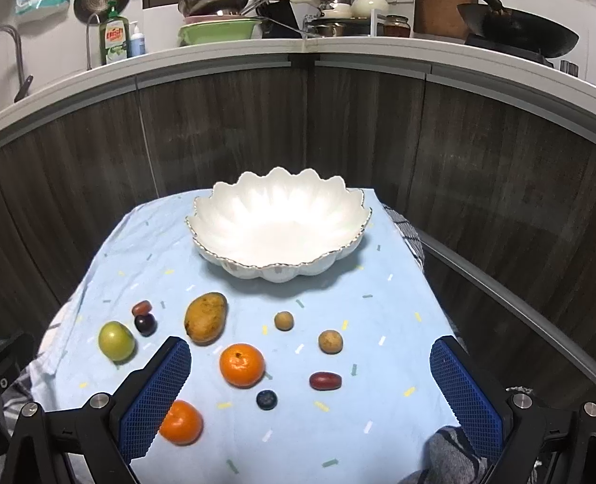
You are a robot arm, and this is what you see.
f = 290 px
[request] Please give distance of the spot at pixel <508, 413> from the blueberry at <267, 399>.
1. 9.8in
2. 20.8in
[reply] 1. 9.8in
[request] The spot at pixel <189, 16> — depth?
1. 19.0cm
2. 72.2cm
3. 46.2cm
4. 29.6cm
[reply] 2. 72.2cm
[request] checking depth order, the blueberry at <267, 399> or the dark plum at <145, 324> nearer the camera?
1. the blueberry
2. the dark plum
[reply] 1. the blueberry
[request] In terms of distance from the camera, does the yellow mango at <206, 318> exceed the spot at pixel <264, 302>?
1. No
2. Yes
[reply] 1. No
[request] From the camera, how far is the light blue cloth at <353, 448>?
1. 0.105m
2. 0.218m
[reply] 2. 0.218m
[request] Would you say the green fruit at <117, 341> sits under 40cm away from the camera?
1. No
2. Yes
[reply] 2. Yes
